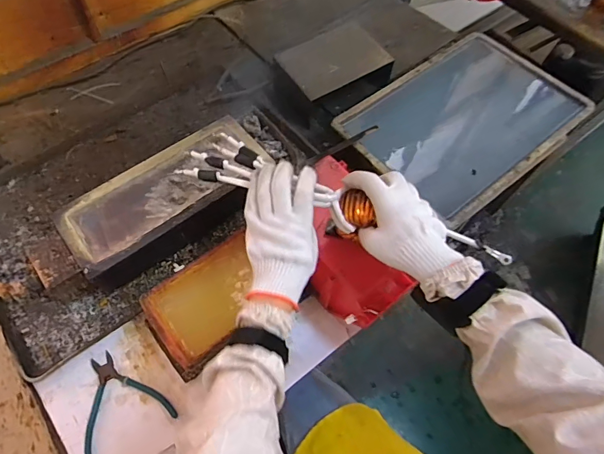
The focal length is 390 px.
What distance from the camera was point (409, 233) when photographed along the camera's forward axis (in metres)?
0.433

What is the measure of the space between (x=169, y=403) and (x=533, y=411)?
1.468 ft

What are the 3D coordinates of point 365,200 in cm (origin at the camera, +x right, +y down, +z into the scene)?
(7.5, -3.1, 48.4)

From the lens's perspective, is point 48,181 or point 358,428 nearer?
point 358,428

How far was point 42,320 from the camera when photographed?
59.6 cm

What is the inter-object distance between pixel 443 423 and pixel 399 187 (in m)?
1.184

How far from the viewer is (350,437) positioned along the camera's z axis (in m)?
0.583

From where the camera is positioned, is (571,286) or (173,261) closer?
(173,261)

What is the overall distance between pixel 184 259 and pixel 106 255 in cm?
12.7

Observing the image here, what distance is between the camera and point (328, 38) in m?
0.833

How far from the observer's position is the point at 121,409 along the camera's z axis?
0.543 meters

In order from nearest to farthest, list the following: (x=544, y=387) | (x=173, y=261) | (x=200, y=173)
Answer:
1. (x=544, y=387)
2. (x=200, y=173)
3. (x=173, y=261)

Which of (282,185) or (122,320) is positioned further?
(122,320)

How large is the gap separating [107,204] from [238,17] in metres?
0.662

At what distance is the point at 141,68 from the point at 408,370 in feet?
4.039

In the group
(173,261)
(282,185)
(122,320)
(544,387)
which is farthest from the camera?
(173,261)

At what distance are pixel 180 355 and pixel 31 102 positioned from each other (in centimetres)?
72.1

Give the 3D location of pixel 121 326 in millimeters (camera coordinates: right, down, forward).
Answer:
(-284, 157, 598)

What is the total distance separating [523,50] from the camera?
246.7 centimetres

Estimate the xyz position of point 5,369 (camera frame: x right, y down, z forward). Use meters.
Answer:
(-0.451, 0.217, 0.567)

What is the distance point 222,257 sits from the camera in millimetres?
596

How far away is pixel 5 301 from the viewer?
60.0 cm

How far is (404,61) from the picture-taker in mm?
979
